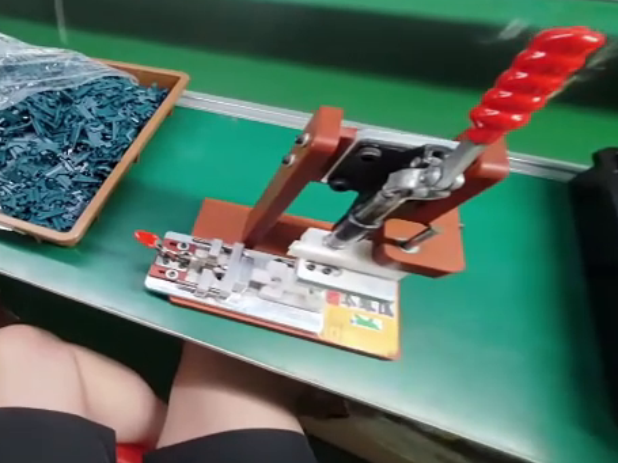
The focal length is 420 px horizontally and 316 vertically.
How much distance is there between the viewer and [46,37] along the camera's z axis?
3.625 ft

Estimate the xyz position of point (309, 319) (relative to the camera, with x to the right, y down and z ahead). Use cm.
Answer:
(-0.4, 10.6, 45.2)

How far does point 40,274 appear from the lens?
40.5 cm

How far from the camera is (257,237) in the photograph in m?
0.45

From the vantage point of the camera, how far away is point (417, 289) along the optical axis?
0.58 metres

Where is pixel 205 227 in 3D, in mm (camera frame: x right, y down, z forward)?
(-105, -3, 478)

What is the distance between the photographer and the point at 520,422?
508 mm

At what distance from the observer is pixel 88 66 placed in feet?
1.58

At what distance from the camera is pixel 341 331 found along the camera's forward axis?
0.47 meters

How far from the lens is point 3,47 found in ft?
1.32

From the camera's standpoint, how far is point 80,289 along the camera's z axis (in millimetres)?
414
